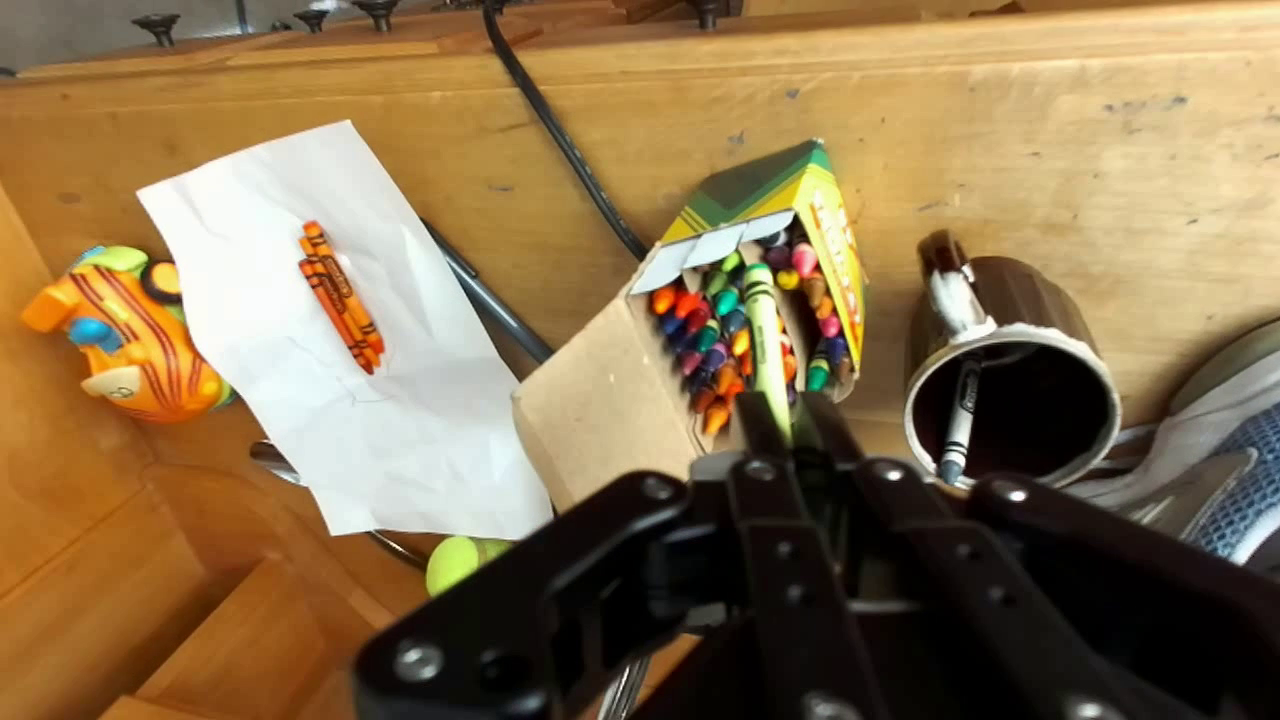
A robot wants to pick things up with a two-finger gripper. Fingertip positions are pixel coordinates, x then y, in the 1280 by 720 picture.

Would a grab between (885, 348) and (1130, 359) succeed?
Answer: Yes

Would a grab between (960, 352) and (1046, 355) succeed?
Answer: No

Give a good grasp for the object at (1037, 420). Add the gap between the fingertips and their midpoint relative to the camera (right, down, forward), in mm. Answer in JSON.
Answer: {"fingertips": [[886, 347], [1134, 370]], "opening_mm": 90, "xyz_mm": [142, -1, 290]}

